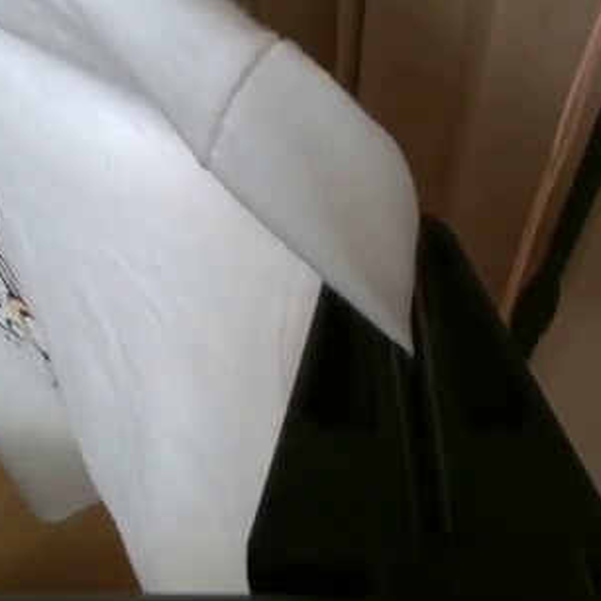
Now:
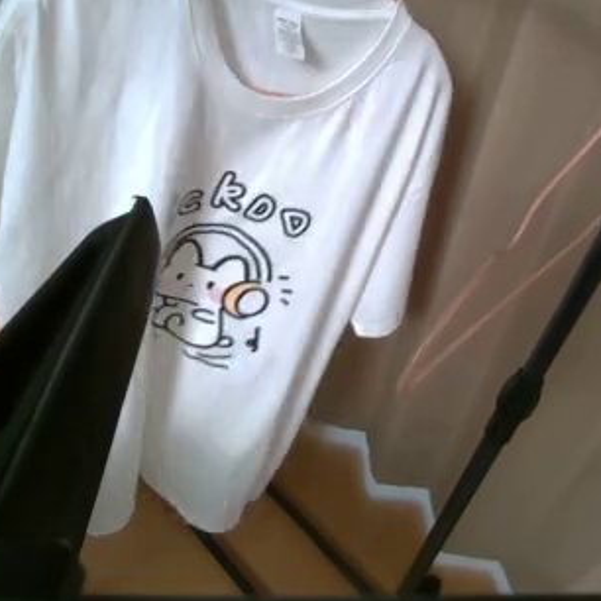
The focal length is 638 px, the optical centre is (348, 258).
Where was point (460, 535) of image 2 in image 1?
hidden
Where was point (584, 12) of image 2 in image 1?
out of view
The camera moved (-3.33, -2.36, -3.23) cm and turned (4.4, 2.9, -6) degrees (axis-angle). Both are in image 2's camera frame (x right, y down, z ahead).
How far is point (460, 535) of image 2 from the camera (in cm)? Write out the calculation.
In image 1: hidden, so can't triangulate
Estimated depth ≈ 130.1 cm
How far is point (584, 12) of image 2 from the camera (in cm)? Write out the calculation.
In image 1: out of view, so can't triangulate
Estimated depth ≈ 69.8 cm
